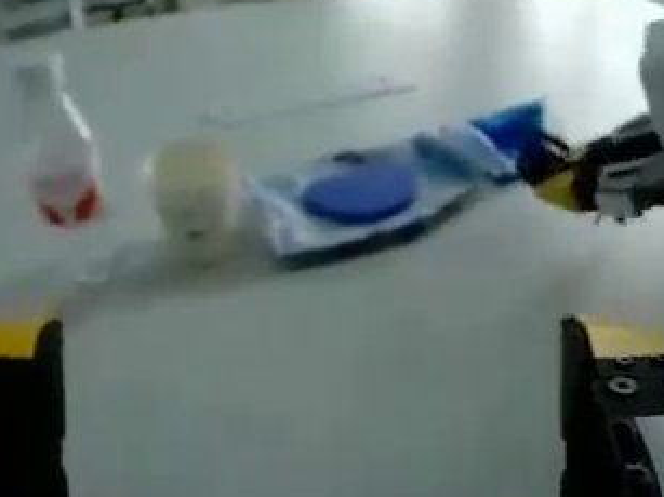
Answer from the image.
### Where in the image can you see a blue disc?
<360, 191>

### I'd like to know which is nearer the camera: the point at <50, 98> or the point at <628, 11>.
point at <50, 98>

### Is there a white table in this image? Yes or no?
yes

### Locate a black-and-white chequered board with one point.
black-and-white chequered board not found

